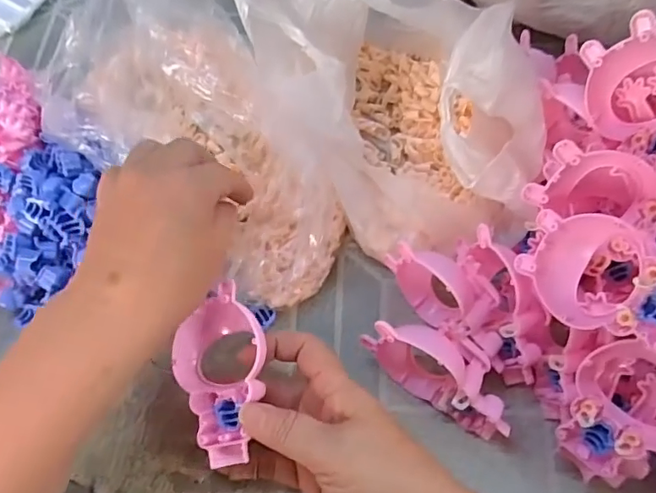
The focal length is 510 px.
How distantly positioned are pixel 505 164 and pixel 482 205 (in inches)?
1.86

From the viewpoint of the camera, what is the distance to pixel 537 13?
0.424 metres

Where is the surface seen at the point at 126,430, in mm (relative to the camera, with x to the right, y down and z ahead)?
(-130, 119, 330)

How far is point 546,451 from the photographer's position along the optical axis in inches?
12.46

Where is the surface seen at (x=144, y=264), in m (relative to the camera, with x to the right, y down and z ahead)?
(-0.094, 0.010, 0.268)

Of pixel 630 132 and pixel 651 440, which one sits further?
pixel 630 132

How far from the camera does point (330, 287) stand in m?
0.372

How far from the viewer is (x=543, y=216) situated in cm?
28.7

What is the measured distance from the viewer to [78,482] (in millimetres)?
315

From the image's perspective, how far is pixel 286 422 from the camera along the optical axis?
0.270m

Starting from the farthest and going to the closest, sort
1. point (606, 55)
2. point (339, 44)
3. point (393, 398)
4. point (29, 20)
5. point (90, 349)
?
1. point (29, 20)
2. point (339, 44)
3. point (393, 398)
4. point (606, 55)
5. point (90, 349)

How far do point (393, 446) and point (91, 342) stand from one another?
156 mm

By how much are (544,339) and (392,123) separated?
0.208 m

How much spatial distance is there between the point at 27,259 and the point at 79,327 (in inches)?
5.53

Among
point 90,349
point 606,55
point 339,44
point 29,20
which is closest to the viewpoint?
point 90,349

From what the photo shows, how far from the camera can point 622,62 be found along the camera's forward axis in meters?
0.289

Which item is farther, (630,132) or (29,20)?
(29,20)

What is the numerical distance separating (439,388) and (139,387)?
199mm

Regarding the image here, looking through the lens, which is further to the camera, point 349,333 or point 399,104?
point 399,104

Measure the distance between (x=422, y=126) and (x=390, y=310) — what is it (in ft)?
0.512

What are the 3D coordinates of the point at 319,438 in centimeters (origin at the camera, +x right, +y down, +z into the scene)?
(-0.4, 9.9, 25.8)

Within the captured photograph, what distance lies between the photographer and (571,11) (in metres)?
0.420

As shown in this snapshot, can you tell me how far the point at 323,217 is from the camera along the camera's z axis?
14.57 inches
